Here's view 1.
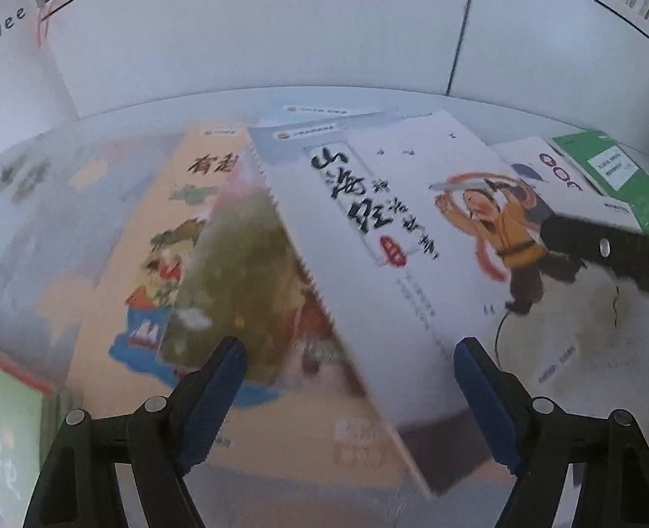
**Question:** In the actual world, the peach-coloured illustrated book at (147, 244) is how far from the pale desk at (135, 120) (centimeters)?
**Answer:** Straight line: 20.8 centimeters.

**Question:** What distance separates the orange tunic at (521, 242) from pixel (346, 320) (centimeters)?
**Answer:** My estimate is 11.1 centimeters.

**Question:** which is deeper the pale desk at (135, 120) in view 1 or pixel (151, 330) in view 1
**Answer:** The pale desk at (135, 120) in view 1 sits farther back.

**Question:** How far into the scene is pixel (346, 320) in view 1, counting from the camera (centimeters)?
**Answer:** Around 12.5 centimeters.

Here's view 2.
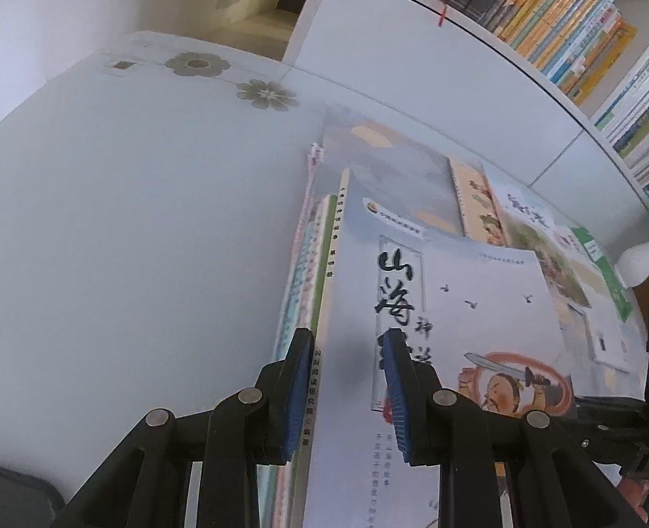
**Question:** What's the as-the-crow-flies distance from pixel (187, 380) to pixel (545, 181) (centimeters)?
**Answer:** Just about 64.5 centimeters.

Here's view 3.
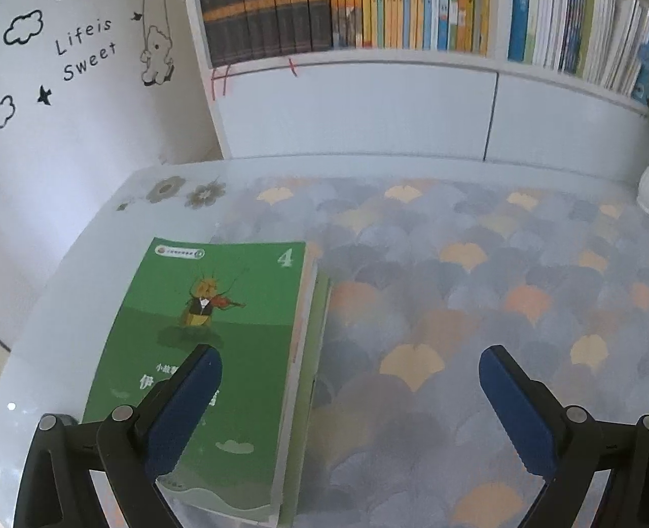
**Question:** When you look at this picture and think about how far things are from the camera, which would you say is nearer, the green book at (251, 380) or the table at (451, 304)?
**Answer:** That's the green book.

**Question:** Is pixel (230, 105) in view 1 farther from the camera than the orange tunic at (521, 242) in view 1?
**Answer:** Yes.

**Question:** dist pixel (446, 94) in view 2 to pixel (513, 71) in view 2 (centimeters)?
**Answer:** Roughly 11.8 centimeters.

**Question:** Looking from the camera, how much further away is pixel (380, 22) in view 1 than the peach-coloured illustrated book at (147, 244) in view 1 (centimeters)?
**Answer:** The gap is 6.2 centimeters.

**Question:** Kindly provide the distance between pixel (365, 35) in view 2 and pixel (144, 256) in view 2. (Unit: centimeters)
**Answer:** It comes to 39.7 centimeters.

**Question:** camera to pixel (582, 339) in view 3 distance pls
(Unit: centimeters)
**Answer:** I'd say 23.2 centimeters.

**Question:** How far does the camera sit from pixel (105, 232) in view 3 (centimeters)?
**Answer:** Maybe 47.4 centimeters.

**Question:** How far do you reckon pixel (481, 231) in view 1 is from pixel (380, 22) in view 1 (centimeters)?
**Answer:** They're about 22.2 centimeters apart.

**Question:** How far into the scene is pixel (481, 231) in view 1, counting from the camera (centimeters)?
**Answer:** Roughly 15.5 centimeters from the viewpoint.

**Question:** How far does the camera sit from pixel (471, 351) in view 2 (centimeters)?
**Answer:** It's 14.8 centimeters away.

